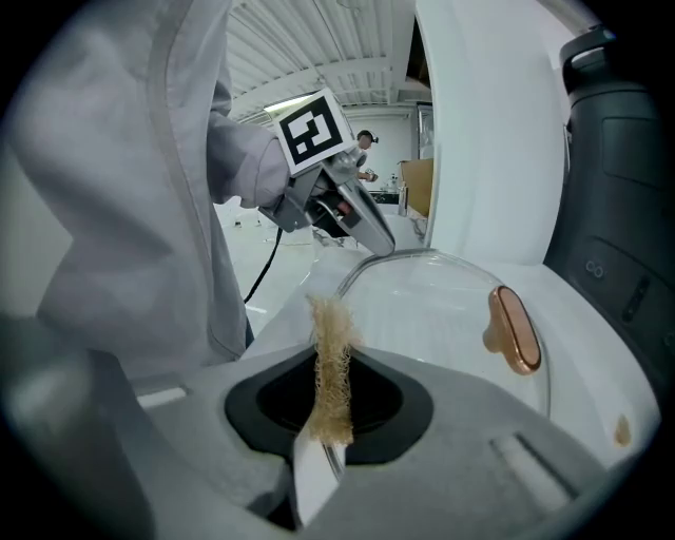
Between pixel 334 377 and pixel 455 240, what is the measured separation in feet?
1.235

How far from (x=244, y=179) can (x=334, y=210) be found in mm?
111

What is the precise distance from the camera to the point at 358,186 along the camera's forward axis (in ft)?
0.621

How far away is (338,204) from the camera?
0.164m

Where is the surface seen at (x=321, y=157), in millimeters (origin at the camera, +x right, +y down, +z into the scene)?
(-12, -98, 126)

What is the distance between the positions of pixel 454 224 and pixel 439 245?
10.1 centimetres

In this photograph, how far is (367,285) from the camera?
235 mm

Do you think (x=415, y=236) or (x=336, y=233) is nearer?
(x=336, y=233)

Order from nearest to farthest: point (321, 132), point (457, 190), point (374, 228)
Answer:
1. point (321, 132)
2. point (374, 228)
3. point (457, 190)

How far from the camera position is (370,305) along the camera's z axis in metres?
0.208

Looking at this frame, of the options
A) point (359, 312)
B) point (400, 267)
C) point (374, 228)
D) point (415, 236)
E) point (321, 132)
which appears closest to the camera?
point (321, 132)

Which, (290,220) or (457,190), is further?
(457,190)

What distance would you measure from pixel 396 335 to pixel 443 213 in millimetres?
381

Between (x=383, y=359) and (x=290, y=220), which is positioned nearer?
(x=383, y=359)

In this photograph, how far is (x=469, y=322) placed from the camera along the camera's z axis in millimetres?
188

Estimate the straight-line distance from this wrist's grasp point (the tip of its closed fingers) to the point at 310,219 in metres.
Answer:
0.143

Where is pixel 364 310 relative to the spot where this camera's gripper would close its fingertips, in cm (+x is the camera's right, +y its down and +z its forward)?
(4.6, 0.4, 9.4)

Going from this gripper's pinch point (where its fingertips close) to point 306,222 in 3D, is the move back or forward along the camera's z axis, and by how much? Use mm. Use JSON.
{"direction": "forward", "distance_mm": 88}

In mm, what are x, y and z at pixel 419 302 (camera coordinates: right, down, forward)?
(125, 53, 214)

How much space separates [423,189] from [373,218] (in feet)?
4.067

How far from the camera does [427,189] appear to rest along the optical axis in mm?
1073

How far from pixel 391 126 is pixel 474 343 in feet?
12.741

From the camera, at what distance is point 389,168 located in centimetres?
286.2

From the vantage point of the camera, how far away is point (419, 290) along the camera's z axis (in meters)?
0.223

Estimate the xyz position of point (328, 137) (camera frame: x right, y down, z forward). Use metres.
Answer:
(-0.005, -0.113, 0.117)

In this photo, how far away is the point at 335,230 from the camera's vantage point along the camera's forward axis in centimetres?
20.7

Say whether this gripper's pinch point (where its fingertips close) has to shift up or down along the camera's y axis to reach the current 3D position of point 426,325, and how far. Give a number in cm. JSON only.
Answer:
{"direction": "down", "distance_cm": 2.4}
